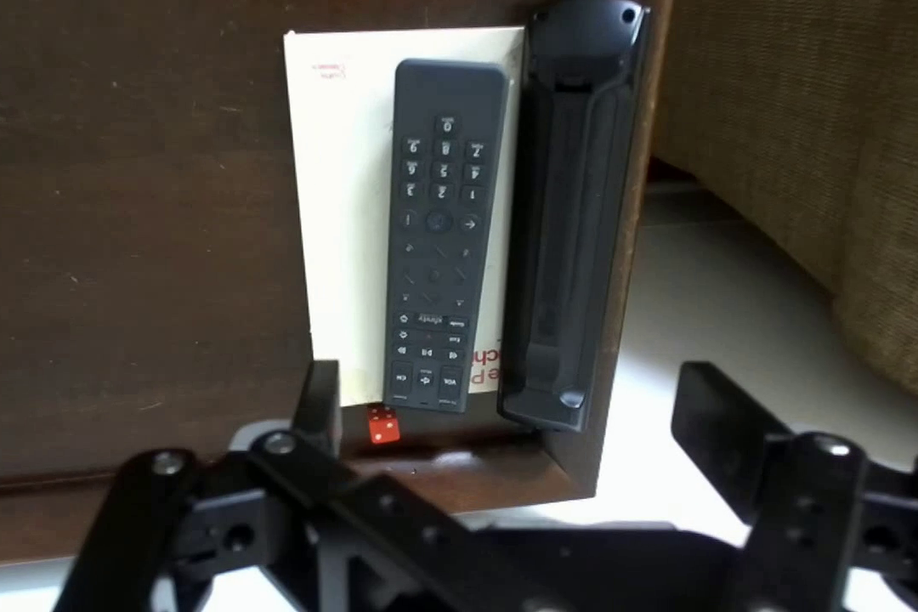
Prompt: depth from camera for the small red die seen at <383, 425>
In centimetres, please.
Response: 34.6 centimetres, roughly.

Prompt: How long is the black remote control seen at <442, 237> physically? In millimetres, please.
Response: Roughly 170 millimetres at its longest.

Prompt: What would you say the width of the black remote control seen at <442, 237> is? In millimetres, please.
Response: About 45 millimetres.

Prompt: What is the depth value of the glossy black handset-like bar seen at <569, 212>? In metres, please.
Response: 0.273 metres or so.

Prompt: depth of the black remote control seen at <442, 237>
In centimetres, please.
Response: It's about 28.0 centimetres away.

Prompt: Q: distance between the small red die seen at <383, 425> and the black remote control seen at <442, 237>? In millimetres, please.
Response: Close to 120 millimetres.

